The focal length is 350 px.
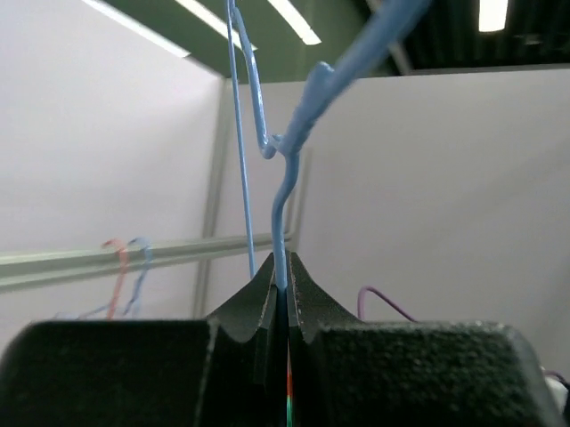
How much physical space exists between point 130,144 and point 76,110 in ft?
0.46

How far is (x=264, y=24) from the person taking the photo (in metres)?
2.40

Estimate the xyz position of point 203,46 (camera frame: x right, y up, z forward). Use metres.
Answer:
(-0.495, 1.023, 2.060)

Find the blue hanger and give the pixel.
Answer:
[283,196]

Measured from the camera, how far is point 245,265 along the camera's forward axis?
3.517ft

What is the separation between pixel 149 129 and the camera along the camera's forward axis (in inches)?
33.65

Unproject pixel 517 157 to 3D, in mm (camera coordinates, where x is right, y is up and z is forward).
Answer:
(476, 128, 715)

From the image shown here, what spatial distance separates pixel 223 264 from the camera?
3.648 ft

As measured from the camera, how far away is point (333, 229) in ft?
2.97

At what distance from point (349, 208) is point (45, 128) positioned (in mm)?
670

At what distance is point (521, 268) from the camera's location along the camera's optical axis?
712 mm

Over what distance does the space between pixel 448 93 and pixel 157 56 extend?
68.9 cm

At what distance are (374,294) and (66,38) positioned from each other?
849 mm

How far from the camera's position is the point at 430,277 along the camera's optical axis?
0.80 m

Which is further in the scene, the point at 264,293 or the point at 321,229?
the point at 321,229

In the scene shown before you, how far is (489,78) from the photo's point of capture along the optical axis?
2.430 feet

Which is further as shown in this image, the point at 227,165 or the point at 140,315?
the point at 227,165
